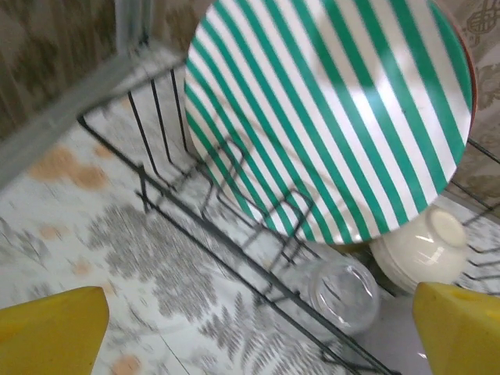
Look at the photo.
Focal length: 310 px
When the cream bowl at (422, 250) is dragged toward the photo's centre, which side of it leads, right or left?
=> Left.
Would a gripper entering from the right border of the photo reach the striped plate at (336, 109) sooner than one entering from the left border?
=> Yes.
If the cream bowl at (422, 250) were pushed directly away from the centre of the photo, which way would it move in the image, left or right?
=> Right.
